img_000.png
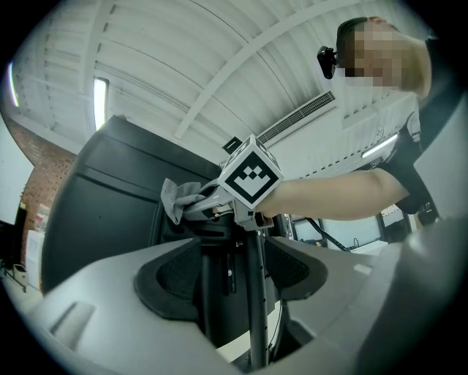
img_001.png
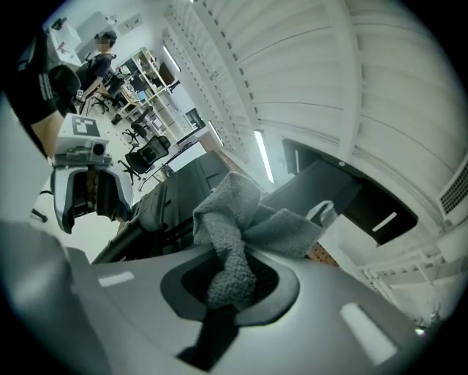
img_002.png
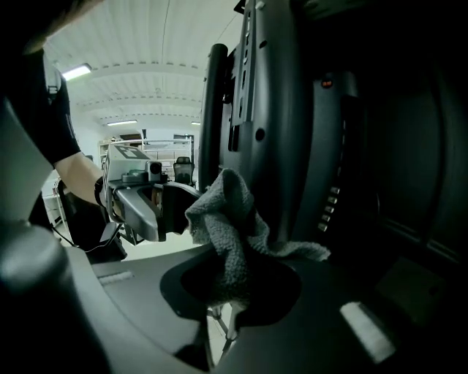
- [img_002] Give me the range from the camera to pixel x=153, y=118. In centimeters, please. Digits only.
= 354.8
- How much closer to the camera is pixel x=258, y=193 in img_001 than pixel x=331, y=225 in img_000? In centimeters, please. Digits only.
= 246.0
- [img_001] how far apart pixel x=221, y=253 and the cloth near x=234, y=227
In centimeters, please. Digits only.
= 2.7
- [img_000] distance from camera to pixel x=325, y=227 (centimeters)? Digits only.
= 268.1
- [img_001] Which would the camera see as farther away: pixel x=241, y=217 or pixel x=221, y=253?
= pixel x=241, y=217
